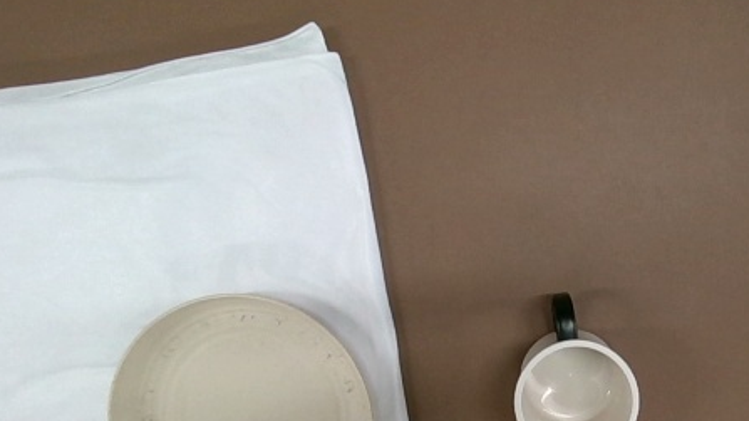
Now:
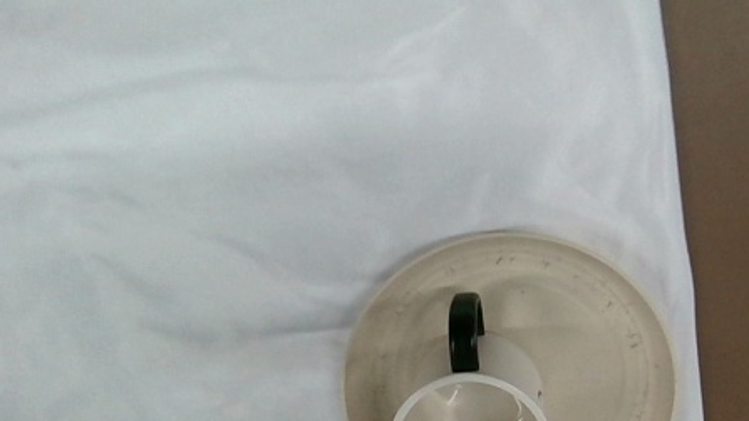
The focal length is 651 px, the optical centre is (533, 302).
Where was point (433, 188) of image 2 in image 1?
[198, 262]
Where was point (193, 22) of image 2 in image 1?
[32, 139]
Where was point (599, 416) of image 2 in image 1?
out of view
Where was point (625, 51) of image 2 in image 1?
[338, 169]
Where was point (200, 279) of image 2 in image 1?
[18, 324]
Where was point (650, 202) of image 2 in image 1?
[360, 278]
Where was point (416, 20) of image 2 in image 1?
[189, 143]
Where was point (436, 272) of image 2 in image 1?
[194, 325]
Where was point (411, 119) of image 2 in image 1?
[183, 212]
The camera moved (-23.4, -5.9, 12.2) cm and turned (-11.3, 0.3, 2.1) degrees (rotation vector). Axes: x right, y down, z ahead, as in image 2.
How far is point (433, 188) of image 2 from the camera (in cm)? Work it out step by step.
In image 1: (198, 262)
Lens distortion: small
With the camera's turn undone = (198, 262) rotated by (11.3, -0.3, -2.1) degrees = (180, 143)
Parallax in x = 180 - 433 = -253 px
Pixels from centre = 180 - 533 = -353 px
Depth = (focal length × move right - pixels from centre × move ahead) / parallax = (651 × (-23.4) - (-353) × 12.2) / (-253) = (-15233.4 - (-4306.6)) / (-253) = -10926.8 / (-253) = 43.2 cm
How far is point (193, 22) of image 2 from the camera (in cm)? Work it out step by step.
In image 1: (32, 139)
Lens distortion: too large to triangulate
Depth by eye ≈ 39.4 cm
